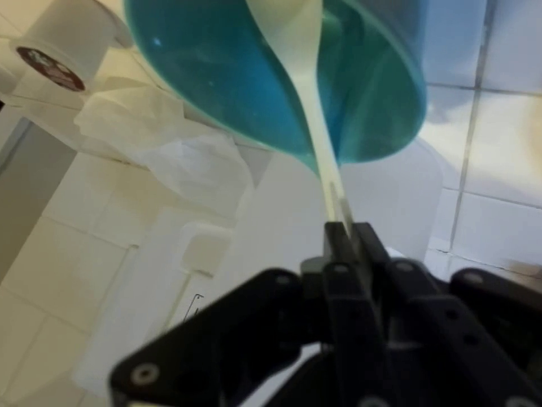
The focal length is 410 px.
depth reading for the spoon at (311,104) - 163 mm
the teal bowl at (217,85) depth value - 163 mm
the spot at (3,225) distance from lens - 659 mm
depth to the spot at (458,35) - 164 mm
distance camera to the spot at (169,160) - 364 mm
